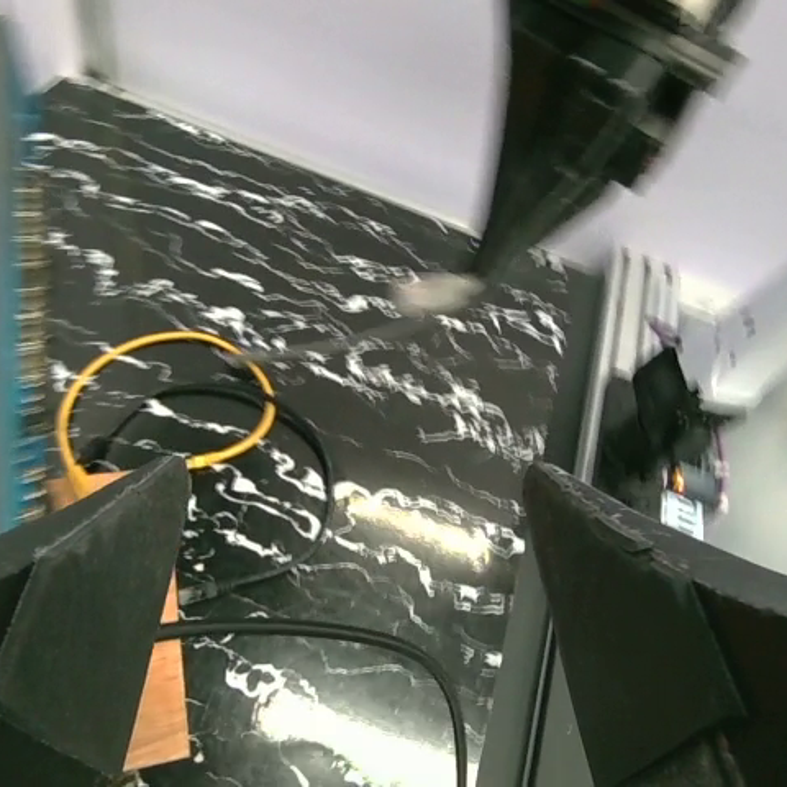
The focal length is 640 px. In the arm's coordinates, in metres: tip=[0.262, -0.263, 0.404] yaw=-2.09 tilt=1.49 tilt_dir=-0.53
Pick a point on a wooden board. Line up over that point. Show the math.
Wooden board: at (159, 741)
Going straight down, the gripper lands at: (253, 732)
Gap right in the image ~ -0.064 m
Gap up in the image ~ -0.010 m
Image right, in the arm's axes = (cos(yaw), sin(yaw)) = (cos(-2.09), sin(-2.09)) = (-0.496, -0.868)
Image up, in the arm's axes = (-sin(yaw), cos(yaw)) = (0.868, -0.496)
Move = gap right * image right + gap up * image up = -0.064 * (-0.496, -0.868) + (-0.010) * (0.868, -0.496) = (0.023, 0.061) m
Goal = tip + move = (0.262, -0.263) + (0.023, 0.061) = (0.285, -0.202) m
Distance to move = sqrt(0.023**2 + 0.061**2) = 0.065 m
Lined up before moving (within 0.02 m)? 0.065 >= 0.02, so no
